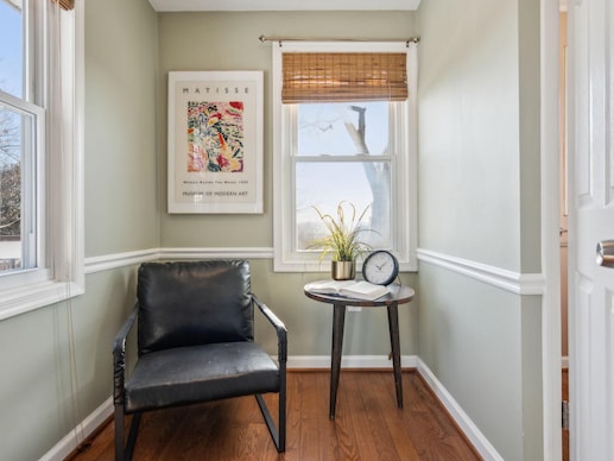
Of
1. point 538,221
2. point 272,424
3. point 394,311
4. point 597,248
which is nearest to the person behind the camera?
point 597,248

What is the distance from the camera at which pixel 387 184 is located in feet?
8.61

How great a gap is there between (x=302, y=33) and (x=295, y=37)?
6 centimetres

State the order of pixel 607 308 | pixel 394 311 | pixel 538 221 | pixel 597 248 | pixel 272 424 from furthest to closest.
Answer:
1. pixel 394 311
2. pixel 272 424
3. pixel 538 221
4. pixel 607 308
5. pixel 597 248

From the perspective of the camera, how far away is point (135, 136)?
2191mm

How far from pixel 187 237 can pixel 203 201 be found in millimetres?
276

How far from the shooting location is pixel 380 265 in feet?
7.38

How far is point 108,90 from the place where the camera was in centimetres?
188

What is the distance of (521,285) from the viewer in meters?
1.37

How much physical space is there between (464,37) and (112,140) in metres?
1.87

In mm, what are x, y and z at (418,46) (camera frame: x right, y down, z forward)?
(748, -1242, 2507)

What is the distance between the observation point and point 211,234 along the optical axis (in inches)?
99.5

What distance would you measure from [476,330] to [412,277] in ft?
2.82

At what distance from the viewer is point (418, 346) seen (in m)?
2.59

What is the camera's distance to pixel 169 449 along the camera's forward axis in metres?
1.65

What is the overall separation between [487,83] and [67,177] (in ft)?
6.13

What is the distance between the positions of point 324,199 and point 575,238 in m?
1.55

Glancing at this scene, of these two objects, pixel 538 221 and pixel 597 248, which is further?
pixel 538 221

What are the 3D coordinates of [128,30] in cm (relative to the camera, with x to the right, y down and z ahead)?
(-105, -118, 208)

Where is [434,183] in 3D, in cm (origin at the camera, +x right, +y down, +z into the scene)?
(76, -29, 226)

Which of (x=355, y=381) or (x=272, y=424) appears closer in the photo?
(x=272, y=424)

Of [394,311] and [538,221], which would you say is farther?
[394,311]

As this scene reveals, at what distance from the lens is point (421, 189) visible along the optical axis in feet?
8.25
